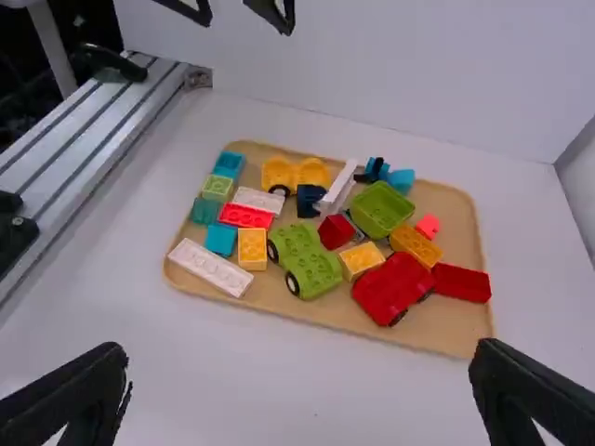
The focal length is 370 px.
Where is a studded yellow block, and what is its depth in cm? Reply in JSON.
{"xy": [251, 237], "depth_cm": 43.2}
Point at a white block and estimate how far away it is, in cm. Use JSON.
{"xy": [226, 276], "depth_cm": 40.5}
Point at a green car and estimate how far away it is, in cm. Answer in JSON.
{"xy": [294, 246], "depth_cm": 42.8}
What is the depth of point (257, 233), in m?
0.436
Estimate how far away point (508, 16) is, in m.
0.492
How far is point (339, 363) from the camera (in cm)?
37.3
